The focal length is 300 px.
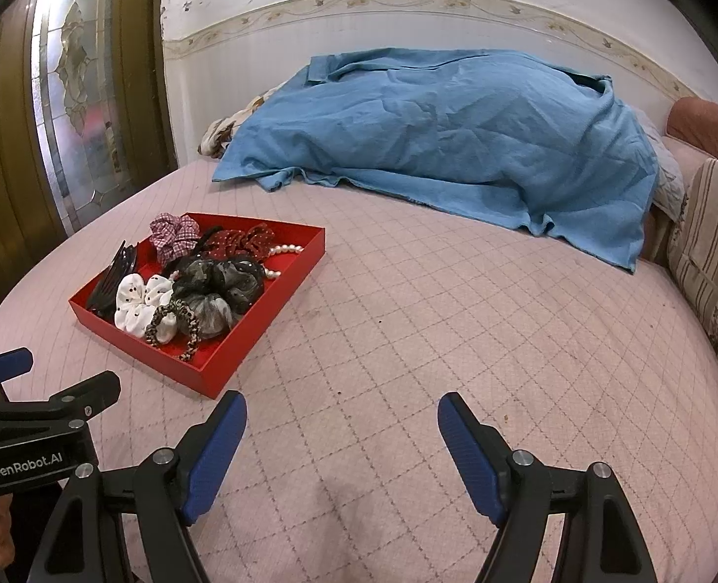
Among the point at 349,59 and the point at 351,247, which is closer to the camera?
the point at 351,247

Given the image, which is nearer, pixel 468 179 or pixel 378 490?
pixel 378 490

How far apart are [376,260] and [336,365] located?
169 millimetres

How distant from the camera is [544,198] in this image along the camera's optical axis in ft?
1.613

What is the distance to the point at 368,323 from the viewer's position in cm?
28.2

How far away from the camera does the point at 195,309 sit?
232 millimetres

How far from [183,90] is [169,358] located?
1341mm

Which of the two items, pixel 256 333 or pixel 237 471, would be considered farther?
pixel 256 333

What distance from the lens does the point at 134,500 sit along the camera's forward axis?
0.142 feet

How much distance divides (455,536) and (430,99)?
0.643 meters

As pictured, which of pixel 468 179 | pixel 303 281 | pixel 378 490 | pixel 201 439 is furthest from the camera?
pixel 468 179

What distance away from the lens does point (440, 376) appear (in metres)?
0.236

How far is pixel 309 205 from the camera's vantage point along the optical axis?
1.676 feet

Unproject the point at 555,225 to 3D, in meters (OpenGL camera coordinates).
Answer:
(0.383, 0.134, -0.488)

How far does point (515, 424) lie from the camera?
0.643 feet

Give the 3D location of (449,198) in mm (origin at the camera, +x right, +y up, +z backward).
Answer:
(170, 176, -533)

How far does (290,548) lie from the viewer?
0.122 meters

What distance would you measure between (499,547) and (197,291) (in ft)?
0.897

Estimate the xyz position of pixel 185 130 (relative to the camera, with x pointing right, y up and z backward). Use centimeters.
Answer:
(-74.7, 73.2, -103.9)

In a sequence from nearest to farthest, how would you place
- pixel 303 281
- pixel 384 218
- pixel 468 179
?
pixel 303 281
pixel 384 218
pixel 468 179

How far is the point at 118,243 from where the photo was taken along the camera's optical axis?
1.351 ft

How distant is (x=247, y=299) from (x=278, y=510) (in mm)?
168

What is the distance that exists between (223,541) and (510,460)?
0.544ft
